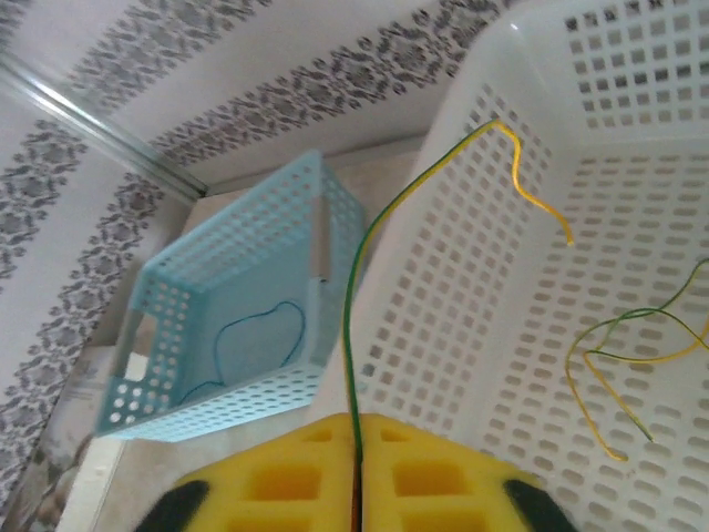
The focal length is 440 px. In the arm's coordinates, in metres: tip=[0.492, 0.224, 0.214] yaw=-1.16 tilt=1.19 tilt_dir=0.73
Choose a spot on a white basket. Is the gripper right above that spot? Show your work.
White basket: pixel (464, 277)
Spot straight below the gripper: (592, 516)
Gap right in the image ≈ -0.023 m
Gap up in the image ≈ 0.126 m
Image right, in the arm's axes = (cos(yaw), sin(yaw)) = (cos(-1.16), sin(-1.16)) = (0.399, -0.917)
Image up, in the arm's axes = (-sin(yaw), cos(yaw)) = (0.917, 0.399)
Move = gap right · image right + gap up · image up = -0.023 · (0.399, -0.917) + 0.126 · (0.917, 0.399) = (0.106, 0.071) m
New position = tip + move = (0.492, 0.224) + (0.106, 0.071) = (0.598, 0.295) m
Distance to move = √(0.106² + 0.071²) = 0.128 m
Lined up (within 0.02 m)? 0.128 ≥ 0.02, so no
